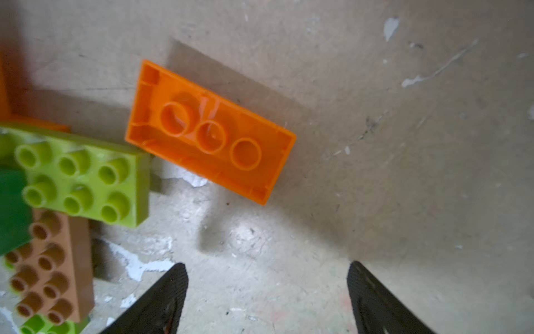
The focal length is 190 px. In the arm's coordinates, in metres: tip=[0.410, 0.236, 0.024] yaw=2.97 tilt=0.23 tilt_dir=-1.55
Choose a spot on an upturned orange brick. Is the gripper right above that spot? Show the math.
Upturned orange brick: at (210, 132)
Going straight down, the gripper lands at: (268, 256)
Error right in the image ≈ -0.024 m
Error up in the image ≈ 0.065 m
Image right, in the arm's axes = (cos(yaw), sin(yaw)) = (cos(2.97), sin(2.97)) = (-0.985, 0.171)
Image up, in the arm's axes = (-sin(yaw), cos(yaw)) = (-0.171, -0.985)
Move = error right * image right + error up * image up = -0.024 * (-0.985, 0.171) + 0.065 * (-0.171, -0.985) = (0.013, -0.068) m
Goal = tip + move = (0.410, 0.236) + (0.013, -0.068) = (0.423, 0.168) m
Length of the move = sqrt(0.013^2 + (-0.068)^2) = 0.069 m
Lined up (within 0.02 m)? 0.069 >= 0.02, so no
